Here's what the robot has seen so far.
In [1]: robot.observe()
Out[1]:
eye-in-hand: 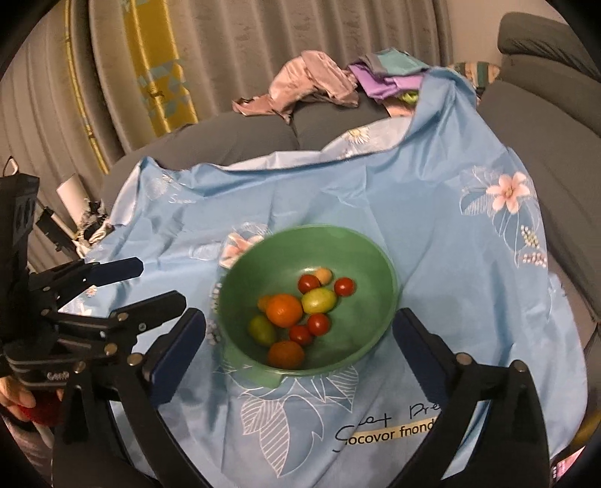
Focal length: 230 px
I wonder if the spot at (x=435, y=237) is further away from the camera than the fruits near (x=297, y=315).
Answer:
yes
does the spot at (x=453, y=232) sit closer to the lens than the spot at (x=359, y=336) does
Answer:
no
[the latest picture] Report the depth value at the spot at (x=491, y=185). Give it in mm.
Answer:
370mm
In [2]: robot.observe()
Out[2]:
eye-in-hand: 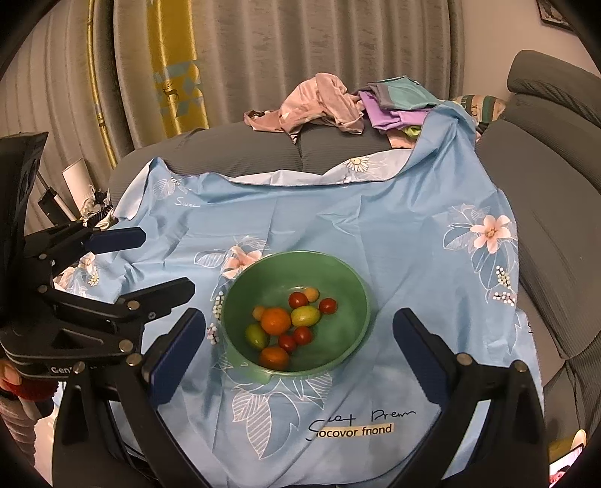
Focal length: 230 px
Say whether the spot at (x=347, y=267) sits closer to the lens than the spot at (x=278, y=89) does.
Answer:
yes
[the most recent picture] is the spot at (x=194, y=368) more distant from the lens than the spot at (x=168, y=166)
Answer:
no
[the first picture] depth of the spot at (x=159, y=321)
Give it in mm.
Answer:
113mm
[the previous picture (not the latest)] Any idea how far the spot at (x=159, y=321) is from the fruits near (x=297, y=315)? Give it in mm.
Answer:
187mm
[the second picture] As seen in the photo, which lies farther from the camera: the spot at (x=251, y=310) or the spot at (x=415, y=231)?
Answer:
the spot at (x=415, y=231)
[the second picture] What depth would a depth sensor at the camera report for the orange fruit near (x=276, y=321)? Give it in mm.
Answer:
326mm
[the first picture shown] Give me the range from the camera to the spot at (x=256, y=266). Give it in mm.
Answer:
316mm
